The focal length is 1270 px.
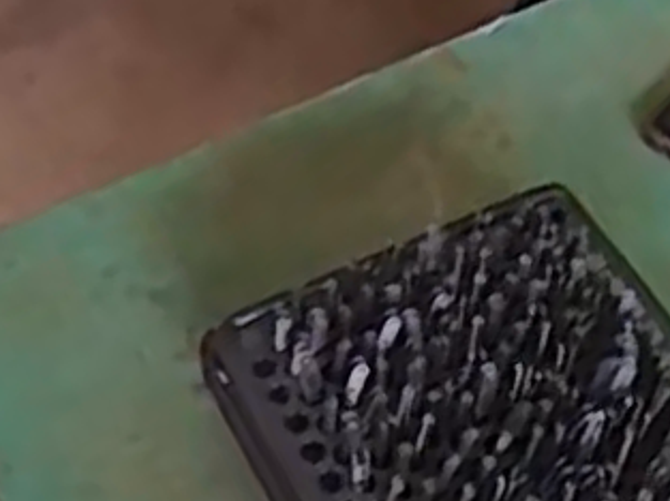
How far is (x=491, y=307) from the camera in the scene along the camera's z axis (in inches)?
16.25

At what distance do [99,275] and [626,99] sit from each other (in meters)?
0.253

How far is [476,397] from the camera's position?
1.290ft

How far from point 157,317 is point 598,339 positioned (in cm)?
19.0

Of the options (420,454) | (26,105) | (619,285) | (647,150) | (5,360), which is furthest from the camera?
(26,105)

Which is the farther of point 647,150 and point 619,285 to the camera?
point 647,150

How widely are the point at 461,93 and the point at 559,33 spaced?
0.065m

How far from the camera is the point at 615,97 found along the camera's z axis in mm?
588

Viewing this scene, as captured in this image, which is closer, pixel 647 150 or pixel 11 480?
pixel 11 480

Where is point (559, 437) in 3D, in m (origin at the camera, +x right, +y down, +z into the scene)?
(0.069, 0.057, 0.383)

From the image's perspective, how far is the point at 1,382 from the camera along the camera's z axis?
48.8 cm

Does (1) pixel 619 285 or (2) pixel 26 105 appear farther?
(2) pixel 26 105

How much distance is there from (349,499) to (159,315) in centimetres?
15.4

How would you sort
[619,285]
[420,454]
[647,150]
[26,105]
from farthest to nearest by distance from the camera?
[26,105], [647,150], [619,285], [420,454]

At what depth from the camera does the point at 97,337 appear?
19.96 inches

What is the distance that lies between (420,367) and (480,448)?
3.3 cm

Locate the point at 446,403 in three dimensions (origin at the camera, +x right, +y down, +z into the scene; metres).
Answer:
(0.035, 0.048, 0.391)

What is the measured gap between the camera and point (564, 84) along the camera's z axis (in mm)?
590

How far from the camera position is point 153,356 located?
50.0 cm

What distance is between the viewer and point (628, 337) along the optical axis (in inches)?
16.04

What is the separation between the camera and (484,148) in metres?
0.561

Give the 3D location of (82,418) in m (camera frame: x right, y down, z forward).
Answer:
(-0.093, 0.063, 0.478)

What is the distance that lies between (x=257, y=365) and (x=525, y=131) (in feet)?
0.693
